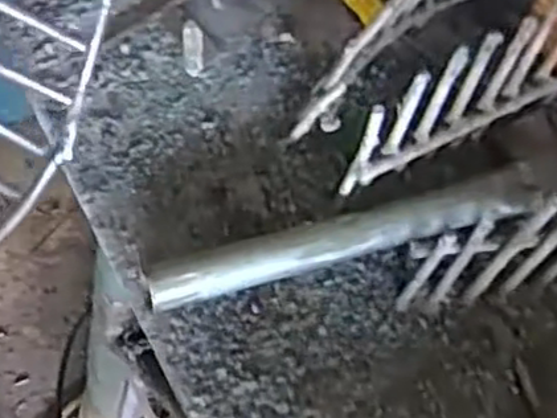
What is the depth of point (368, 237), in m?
0.43
